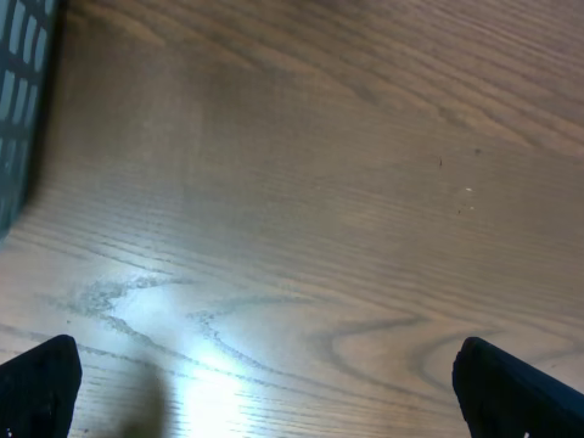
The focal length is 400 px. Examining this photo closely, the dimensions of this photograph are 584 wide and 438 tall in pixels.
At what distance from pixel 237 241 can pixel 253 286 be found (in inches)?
1.65

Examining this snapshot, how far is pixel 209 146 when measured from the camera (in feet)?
1.04

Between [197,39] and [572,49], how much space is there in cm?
34.3

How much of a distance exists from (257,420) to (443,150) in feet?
0.97

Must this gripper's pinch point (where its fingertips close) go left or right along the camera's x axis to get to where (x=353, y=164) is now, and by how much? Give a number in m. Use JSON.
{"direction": "right", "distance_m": 0.060}

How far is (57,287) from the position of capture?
0.30 metres

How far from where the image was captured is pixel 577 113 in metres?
0.39

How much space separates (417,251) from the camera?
37.3 cm

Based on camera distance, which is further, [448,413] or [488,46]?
[448,413]

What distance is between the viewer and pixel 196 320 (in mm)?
332

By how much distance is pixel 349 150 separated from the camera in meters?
0.35

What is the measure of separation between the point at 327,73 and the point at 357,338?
0.777 feet

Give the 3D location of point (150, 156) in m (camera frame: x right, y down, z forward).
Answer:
(-0.114, -0.050, 0.309)

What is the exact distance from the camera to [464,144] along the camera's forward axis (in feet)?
1.21

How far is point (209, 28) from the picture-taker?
1.008 ft

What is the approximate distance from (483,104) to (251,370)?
1.046ft

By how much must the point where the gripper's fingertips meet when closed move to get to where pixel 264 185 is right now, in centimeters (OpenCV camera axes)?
(-1.6, -6.2, 23.8)

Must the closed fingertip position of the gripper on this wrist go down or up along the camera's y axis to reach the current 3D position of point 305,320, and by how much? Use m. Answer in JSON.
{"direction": "down", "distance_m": 0.057}

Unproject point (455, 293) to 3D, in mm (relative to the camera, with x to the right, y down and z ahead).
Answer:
(155, 71, 387)

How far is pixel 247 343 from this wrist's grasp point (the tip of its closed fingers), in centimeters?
26.4

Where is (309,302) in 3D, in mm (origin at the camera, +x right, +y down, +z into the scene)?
(15, 74, 354)

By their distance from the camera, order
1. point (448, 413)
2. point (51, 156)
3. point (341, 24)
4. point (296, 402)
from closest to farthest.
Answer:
point (51, 156), point (341, 24), point (296, 402), point (448, 413)

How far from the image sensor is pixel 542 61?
0.38 meters

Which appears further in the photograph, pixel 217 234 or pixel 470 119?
pixel 470 119

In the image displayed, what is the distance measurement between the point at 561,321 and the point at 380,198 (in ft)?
0.79

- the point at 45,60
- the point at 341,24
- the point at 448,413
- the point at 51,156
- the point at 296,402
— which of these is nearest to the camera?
the point at 45,60
